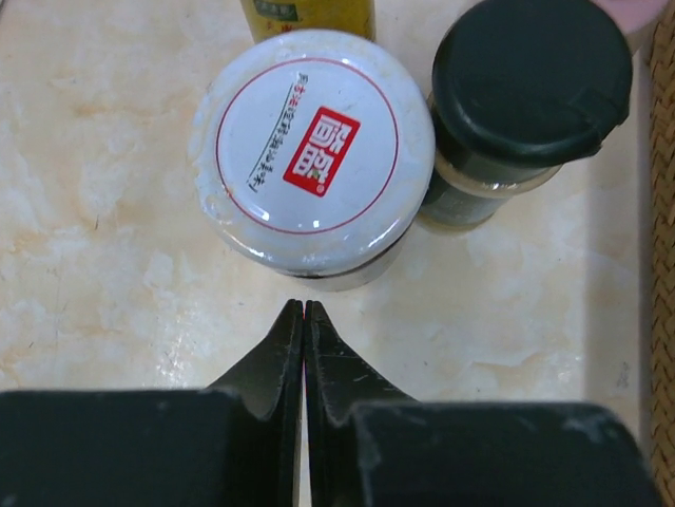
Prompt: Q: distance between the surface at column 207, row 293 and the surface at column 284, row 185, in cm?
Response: Looks like 11.5cm.

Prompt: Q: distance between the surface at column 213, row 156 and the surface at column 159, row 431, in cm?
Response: Looks like 8.4cm.

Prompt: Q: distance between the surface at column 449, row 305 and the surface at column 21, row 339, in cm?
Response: Looks like 20.0cm.

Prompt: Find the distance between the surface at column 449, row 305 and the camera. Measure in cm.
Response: Its depth is about 19.6cm.

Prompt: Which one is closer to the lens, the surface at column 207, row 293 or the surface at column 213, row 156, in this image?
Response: Looks like the surface at column 213, row 156.

